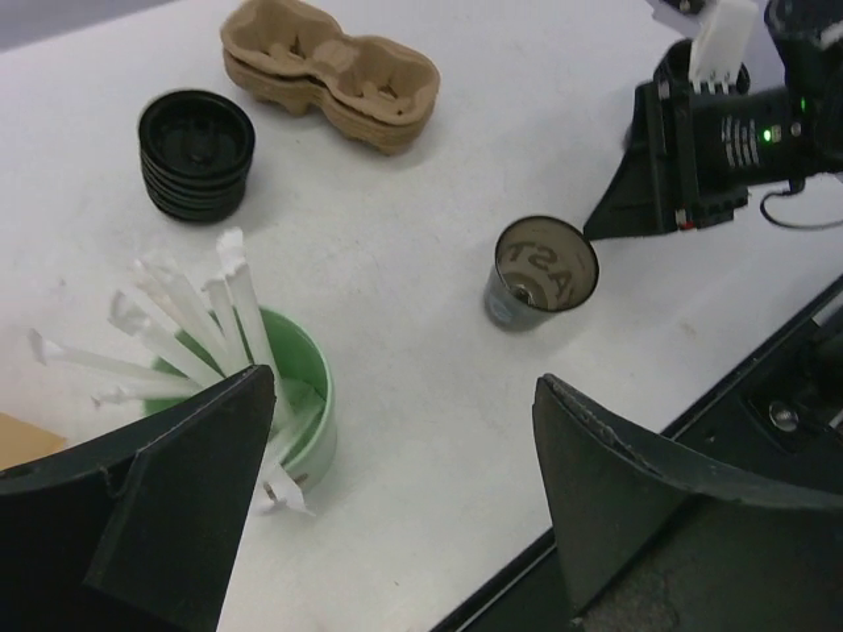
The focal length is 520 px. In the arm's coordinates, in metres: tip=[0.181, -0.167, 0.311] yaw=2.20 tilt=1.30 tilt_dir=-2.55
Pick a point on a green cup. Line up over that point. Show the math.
Green cup: at (299, 361)
Where the gripper would land: (358, 487)
Error right in the image ≈ -0.050 m
Error up in the image ≈ 0.074 m
Image right, in the arm's axes = (cos(yaw), sin(yaw)) = (cos(2.20), sin(2.20)) = (-0.589, 0.808)
Image up, in the arm's axes = (-sin(yaw), cos(yaw)) = (-0.808, -0.589)
Move = error right * image right + error up * image up = -0.050 * (-0.589, 0.808) + 0.074 * (-0.808, -0.589) = (-0.030, -0.084) m
Goal = tip + move = (0.181, -0.167) + (-0.030, -0.084) = (0.151, -0.251) m
Distance to move = sqrt((-0.030)^2 + (-0.084)^2) = 0.089 m
Lined up already (within 0.02 m)? 0.089 >= 0.02, so no
